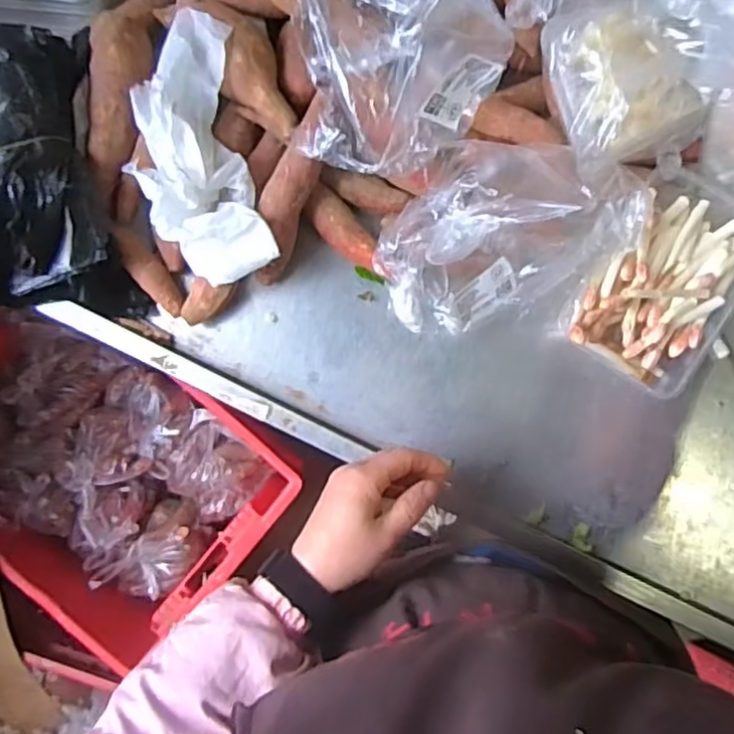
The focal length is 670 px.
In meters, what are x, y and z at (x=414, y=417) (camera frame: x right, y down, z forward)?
(0.041, 0.044, 0.584)

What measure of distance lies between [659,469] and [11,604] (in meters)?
1.005

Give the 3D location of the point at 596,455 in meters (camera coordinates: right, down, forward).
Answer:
(0.195, 0.075, 0.572)

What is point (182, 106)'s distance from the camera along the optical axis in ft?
1.768

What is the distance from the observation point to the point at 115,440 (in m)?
1.158

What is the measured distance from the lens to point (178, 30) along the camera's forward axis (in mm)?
531

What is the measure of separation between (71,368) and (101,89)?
0.730 m

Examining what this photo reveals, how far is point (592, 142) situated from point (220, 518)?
0.949 metres

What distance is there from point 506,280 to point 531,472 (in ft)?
0.543

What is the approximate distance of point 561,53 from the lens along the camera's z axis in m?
0.483

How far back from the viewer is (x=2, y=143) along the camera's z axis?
530mm

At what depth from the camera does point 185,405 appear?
1.176 m

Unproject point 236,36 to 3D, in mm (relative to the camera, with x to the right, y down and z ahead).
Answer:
(-102, -258, 525)

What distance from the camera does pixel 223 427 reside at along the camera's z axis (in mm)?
1174

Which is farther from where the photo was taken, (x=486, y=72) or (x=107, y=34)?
(x=107, y=34)

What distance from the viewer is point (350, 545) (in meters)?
0.432

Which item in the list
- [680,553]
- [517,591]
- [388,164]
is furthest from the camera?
[680,553]

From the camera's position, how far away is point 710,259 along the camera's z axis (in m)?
0.537

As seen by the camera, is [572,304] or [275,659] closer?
[275,659]

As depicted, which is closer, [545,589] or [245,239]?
[545,589]

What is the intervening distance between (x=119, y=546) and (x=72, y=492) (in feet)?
0.408

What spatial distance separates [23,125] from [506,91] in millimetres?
390

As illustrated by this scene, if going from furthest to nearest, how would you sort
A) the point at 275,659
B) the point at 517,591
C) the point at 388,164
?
1. the point at 388,164
2. the point at 517,591
3. the point at 275,659
